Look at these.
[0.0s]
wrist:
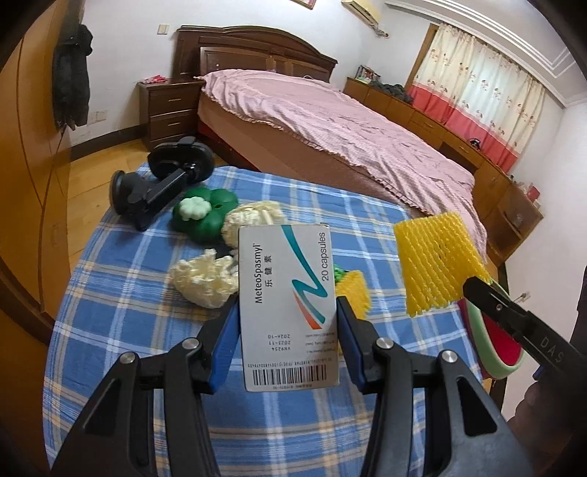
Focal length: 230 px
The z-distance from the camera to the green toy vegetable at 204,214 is 9.7 inches.
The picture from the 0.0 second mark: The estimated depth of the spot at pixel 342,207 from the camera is 15.6 inches.
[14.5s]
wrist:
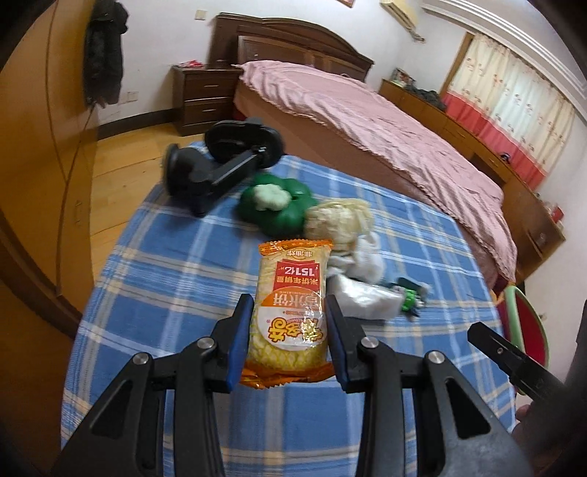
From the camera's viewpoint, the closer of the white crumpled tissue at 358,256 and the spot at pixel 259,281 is the spot at pixel 259,281.
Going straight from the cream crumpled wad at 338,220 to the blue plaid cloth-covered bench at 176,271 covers 6.1 inches.
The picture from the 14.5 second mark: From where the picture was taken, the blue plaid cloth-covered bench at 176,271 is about 7.2 inches away.
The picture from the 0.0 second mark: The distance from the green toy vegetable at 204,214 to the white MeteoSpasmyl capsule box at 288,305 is 7.2 inches.
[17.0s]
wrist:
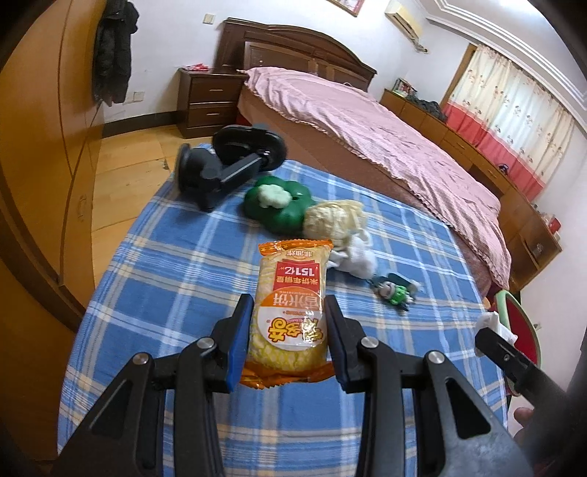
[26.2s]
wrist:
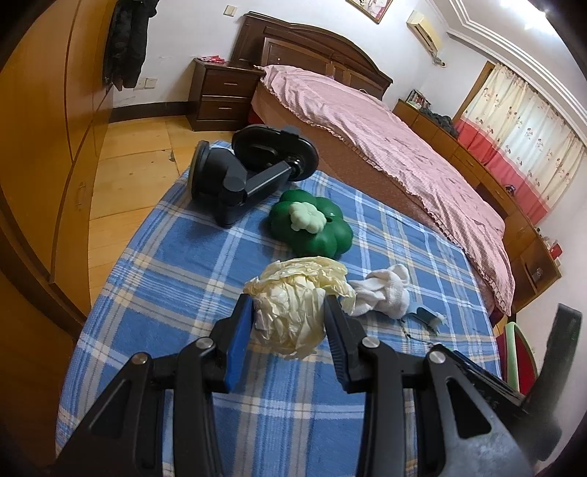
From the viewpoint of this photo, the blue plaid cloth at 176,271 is 6.6 inches away.
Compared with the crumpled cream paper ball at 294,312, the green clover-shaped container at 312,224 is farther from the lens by 3.6 inches.
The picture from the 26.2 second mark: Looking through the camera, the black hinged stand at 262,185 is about 8.4 inches away.
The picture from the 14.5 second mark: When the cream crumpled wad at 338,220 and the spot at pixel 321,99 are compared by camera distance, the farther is the spot at pixel 321,99.
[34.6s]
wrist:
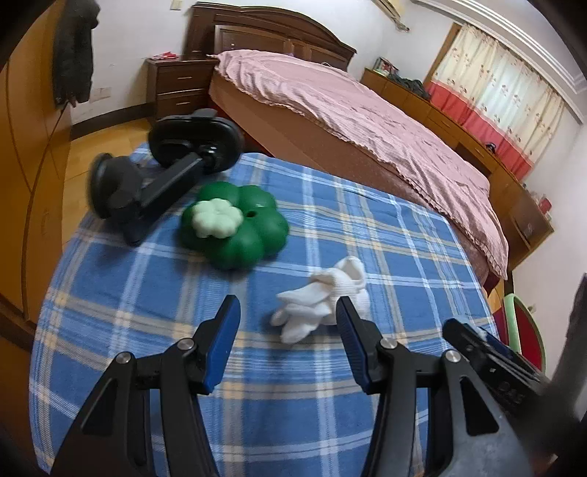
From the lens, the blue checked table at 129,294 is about 5.3 inches away.
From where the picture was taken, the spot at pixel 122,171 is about 5.5 inches away.
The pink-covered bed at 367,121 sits 34.1 inches from the camera.
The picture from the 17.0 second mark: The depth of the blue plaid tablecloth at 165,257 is 7.7 inches.
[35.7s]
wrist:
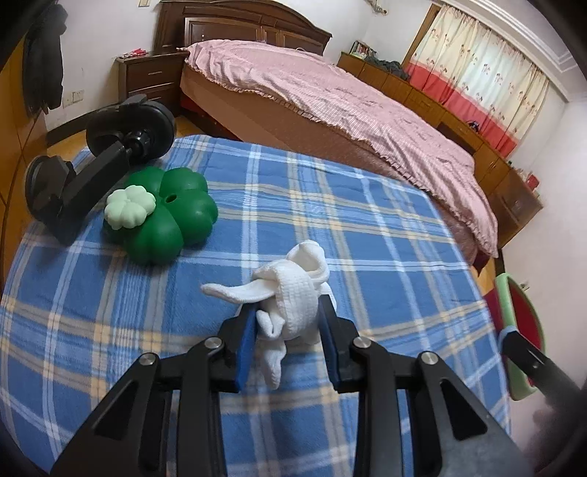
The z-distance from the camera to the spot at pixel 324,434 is 4.1 inches.
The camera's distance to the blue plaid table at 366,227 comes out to 9.3 inches.
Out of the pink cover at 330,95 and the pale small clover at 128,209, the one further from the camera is the pink cover.
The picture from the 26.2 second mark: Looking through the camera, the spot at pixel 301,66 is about 59.5 inches away.
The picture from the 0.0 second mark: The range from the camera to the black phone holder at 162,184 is 9.9 inches.
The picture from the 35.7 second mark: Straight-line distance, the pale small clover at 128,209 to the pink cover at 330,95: 39.2 inches.
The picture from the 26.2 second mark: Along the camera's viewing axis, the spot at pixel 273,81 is 48.4 inches out.
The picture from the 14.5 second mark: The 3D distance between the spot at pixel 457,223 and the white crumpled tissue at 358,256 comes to 28.5 inches.
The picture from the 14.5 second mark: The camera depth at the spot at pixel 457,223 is 26.1 inches.
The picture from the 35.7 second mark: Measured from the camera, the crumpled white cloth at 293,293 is 4.2 inches away.
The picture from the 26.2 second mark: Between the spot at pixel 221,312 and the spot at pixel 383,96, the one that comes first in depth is the spot at pixel 221,312.
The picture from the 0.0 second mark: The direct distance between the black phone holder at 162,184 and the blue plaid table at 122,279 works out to 5.1 inches.
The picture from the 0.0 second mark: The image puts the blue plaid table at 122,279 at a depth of 7.6 inches.
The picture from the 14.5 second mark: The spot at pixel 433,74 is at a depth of 85.6 inches.
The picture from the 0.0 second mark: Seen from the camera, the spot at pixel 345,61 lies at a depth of 95.4 inches.
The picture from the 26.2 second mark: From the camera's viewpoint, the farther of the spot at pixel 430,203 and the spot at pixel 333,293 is the spot at pixel 430,203.
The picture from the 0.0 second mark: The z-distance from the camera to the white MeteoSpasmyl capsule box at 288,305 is 4.2 inches.
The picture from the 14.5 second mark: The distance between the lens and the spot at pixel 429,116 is 90.1 inches.
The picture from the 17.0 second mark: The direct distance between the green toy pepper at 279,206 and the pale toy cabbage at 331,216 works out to 2.3 inches.
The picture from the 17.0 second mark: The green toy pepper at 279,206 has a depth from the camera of 9.5 inches.
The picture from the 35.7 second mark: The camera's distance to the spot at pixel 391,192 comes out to 12.3 inches.
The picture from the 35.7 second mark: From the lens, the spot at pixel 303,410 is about 4.4 inches away.
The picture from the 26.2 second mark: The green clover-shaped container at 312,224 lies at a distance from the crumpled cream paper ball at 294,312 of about 4.2 inches.
